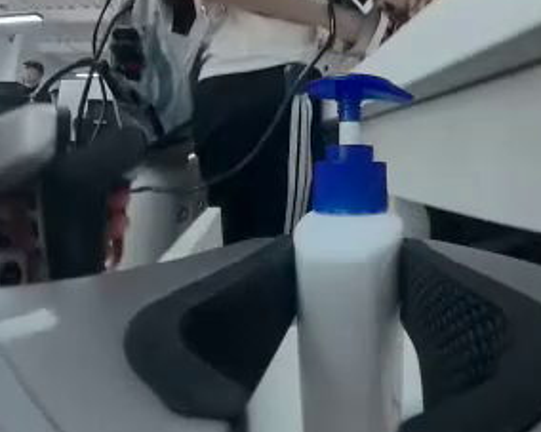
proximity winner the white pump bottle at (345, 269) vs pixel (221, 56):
The white pump bottle at (345, 269)
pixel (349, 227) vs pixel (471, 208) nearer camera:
Pixel (349, 227)
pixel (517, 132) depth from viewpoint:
4.7 inches
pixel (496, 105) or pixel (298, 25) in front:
Pixel (496, 105)
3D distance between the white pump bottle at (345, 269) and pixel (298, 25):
17.0 inches
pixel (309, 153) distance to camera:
15.8 inches
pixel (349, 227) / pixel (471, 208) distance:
5.3 inches
